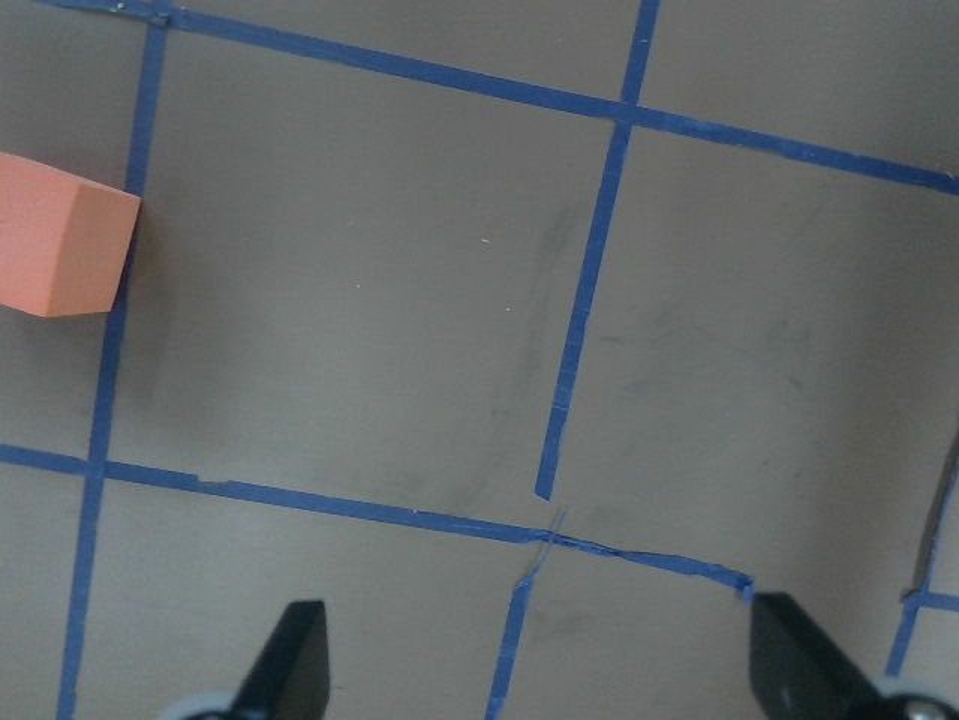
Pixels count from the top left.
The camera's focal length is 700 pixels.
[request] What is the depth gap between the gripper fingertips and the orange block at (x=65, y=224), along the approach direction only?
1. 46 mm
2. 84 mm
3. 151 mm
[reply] 3
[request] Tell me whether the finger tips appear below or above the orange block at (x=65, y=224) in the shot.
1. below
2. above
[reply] 1
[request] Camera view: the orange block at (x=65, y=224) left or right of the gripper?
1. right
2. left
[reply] 2
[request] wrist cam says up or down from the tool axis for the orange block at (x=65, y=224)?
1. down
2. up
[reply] 2
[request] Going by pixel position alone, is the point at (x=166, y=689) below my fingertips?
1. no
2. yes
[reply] 2
